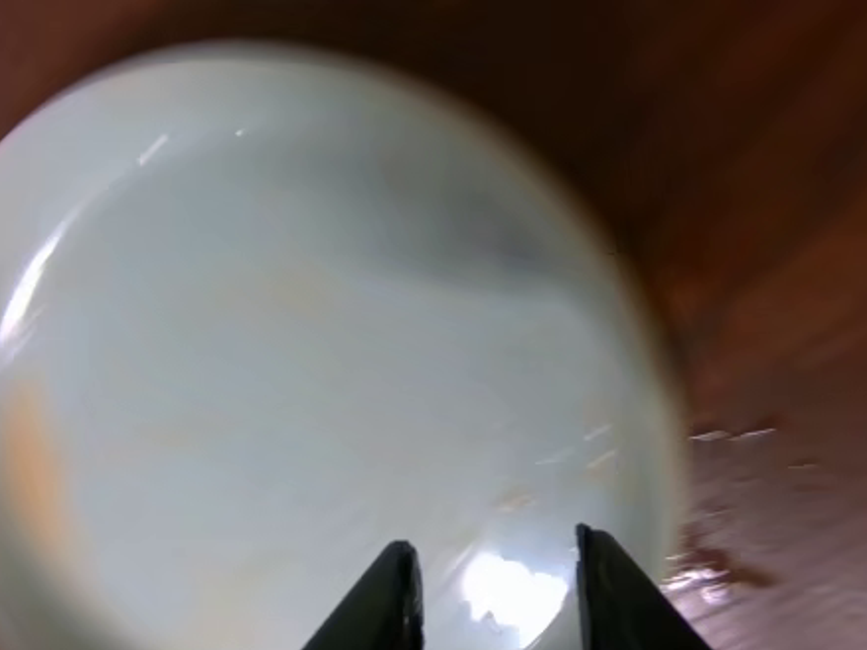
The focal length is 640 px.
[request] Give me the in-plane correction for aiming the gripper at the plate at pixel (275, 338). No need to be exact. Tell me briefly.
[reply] 5 cm left and 1 cm up, roughly.
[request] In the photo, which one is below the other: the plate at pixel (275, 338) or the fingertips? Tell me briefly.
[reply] The fingertips appear below the plate at pixel (275, 338) in the photo.
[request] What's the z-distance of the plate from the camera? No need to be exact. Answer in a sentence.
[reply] The plate sits about 16 cm away.
